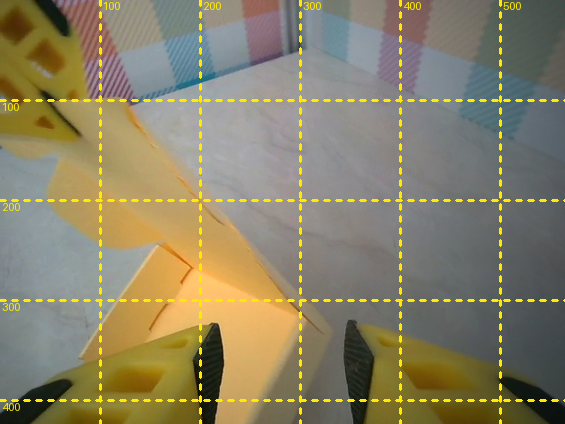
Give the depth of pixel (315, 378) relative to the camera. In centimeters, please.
27.0 cm
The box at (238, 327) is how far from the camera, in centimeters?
25.9 cm
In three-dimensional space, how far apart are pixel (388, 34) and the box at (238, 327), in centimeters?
53.4 cm
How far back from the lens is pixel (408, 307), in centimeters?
30.5 cm
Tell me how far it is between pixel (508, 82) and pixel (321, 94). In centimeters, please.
27.5 cm
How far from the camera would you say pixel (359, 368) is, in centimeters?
7.8 cm
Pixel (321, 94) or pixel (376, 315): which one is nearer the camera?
Pixel (376, 315)
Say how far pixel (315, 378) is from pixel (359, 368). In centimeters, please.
21.5 cm
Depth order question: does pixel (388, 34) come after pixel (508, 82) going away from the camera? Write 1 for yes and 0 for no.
1
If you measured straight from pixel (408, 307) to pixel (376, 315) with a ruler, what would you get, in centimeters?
3.0 cm
